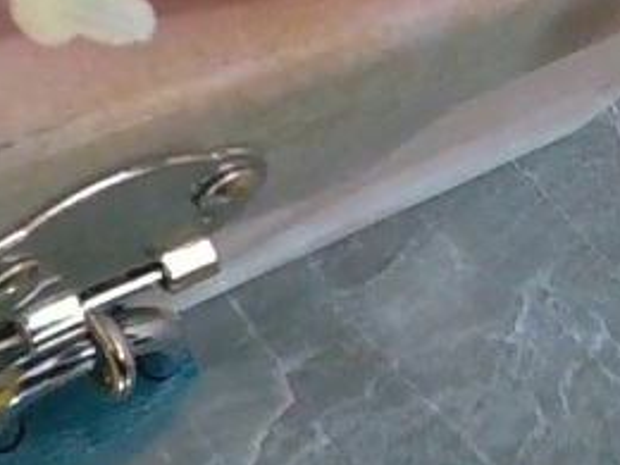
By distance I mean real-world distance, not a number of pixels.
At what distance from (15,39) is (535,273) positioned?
12.4 centimetres

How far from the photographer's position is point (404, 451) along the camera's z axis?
14.5cm

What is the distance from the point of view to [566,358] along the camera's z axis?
0.160m

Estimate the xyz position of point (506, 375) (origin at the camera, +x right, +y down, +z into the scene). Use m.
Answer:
(0.031, 0.023, 0.155)

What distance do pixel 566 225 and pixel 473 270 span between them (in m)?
0.022

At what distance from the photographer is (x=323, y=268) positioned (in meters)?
0.154

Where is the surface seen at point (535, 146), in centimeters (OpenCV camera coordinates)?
(3.9, -1.5, 16.8)

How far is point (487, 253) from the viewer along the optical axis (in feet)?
0.533

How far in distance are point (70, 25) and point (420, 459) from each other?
0.106 meters

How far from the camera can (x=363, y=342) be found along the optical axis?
14.9cm

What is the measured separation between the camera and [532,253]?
16.5cm

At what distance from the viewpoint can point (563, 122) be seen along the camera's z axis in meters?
0.157

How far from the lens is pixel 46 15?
0.056 metres

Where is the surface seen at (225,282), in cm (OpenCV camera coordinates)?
(-1.3, 0.7, 13.7)

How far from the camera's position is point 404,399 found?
0.148 m
